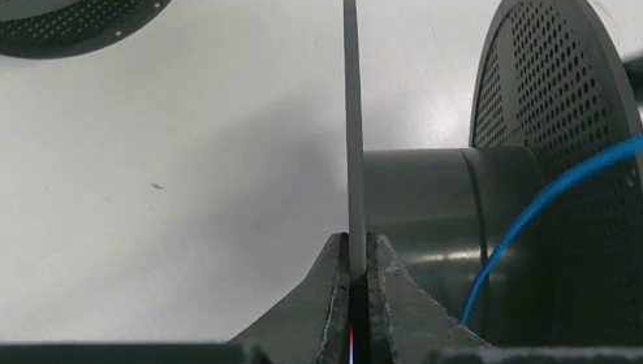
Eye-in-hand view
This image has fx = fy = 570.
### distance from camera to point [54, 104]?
About 35.8 cm.

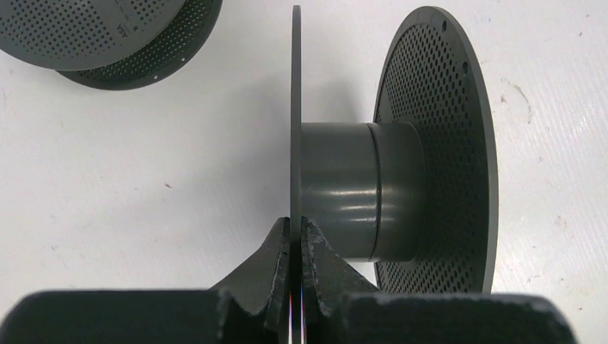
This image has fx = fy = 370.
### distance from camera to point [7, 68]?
About 34.8 cm.

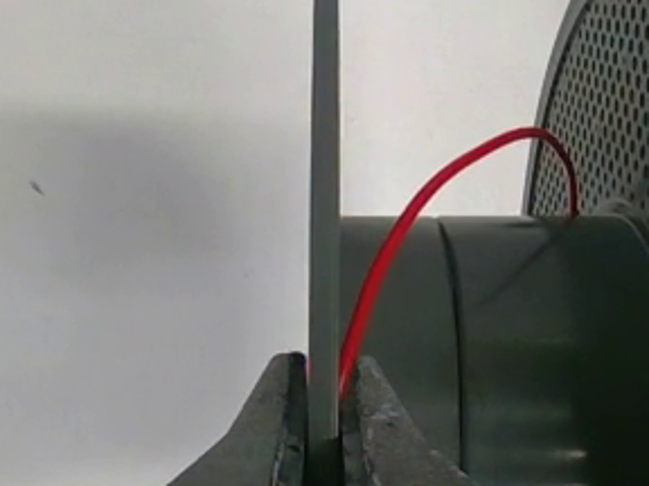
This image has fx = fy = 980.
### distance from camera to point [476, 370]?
About 17.1 cm.

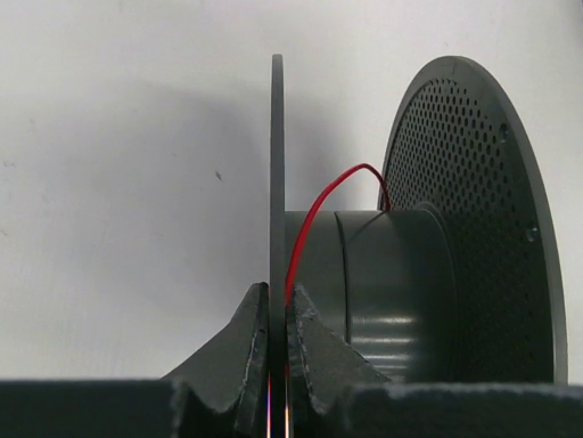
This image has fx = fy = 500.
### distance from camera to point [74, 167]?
About 29.5 cm.

